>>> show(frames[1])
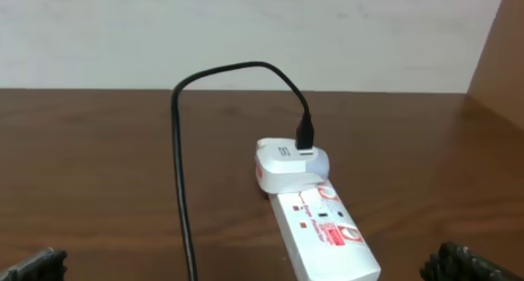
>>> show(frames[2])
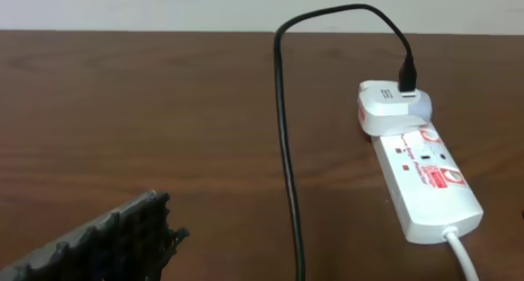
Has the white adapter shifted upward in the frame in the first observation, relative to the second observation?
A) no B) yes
A
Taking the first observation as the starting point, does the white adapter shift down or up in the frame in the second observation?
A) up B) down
A
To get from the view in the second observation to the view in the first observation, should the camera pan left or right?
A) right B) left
A
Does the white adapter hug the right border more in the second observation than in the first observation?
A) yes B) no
A
